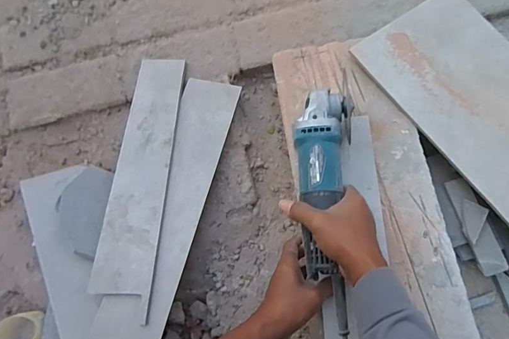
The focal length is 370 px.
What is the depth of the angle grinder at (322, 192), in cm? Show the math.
Edge pixels: (341, 94), (339, 334)
Real size ≈ 31.9 cm
Size in the image = √((341 - 339)² + (334 - 94)²) = 240 px
Depth = focal length · real size / size in the image = 370 · 31.9 / 240 = 49.2 cm
